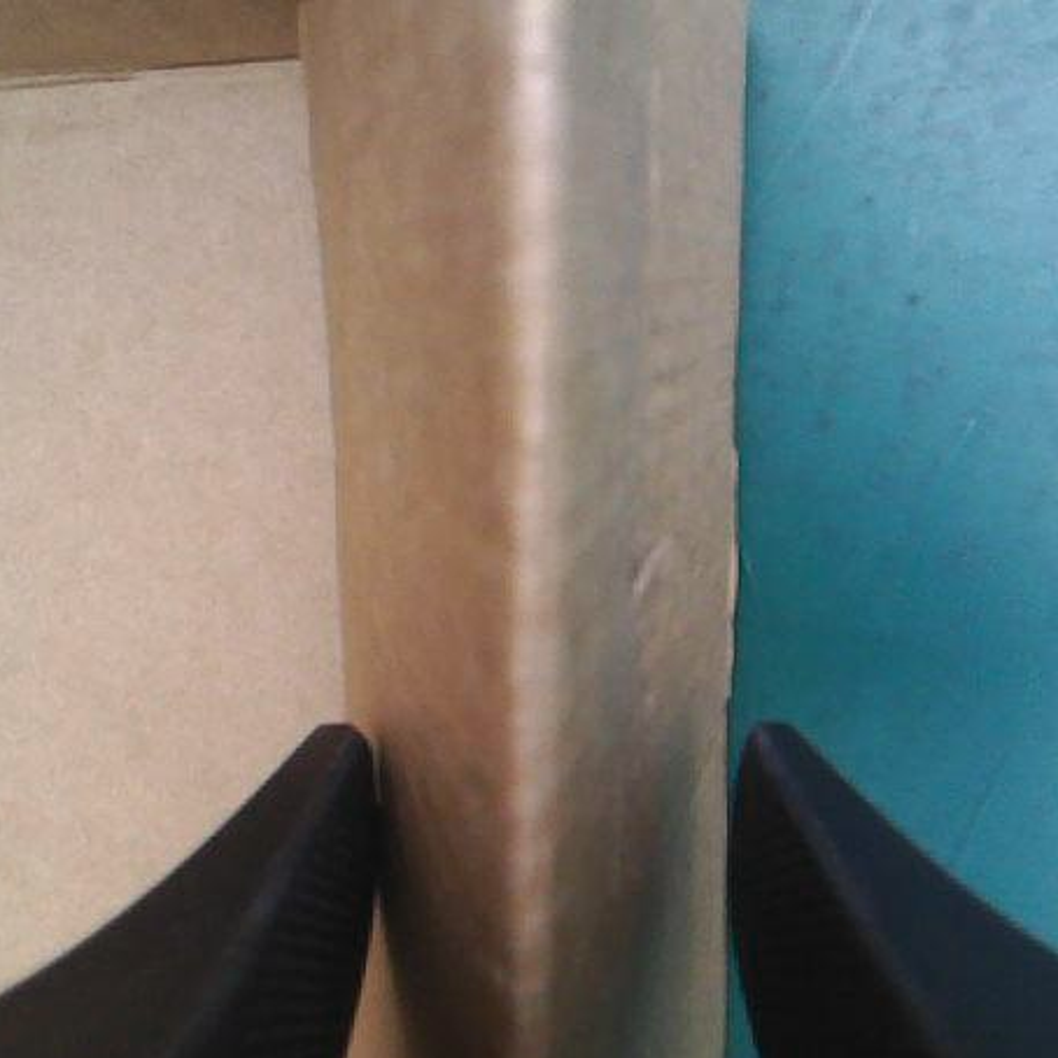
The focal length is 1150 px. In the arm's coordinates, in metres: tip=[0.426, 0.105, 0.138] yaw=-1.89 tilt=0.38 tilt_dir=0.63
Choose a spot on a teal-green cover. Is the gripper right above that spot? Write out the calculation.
Teal-green cover: at (1012, 285)
Spot straight below the gripper: (651, 675)
Offset right in the image: about 0.045 m
Offset up in the image: about 0.058 m
Image right, in the arm's axes = (cos(yaw), sin(yaw)) = (cos(-1.89), sin(-1.89)) = (-0.314, -0.949)
Image up, in the arm's axes = (-sin(yaw), cos(yaw)) = (0.949, -0.314)
Move = offset right * image right + offset up * image up = 0.045 * (-0.314, -0.949) + 0.058 * (0.949, -0.314) = (0.041, -0.061) m
Target = tip + move = (0.426, 0.105) + (0.041, -0.061) = (0.467, 0.044) m
Distance to move = sqrt(0.041^2 + (-0.061)^2) = 0.073 m
Lined up (within 0.02 m)? 0.073 >= 0.02, so no
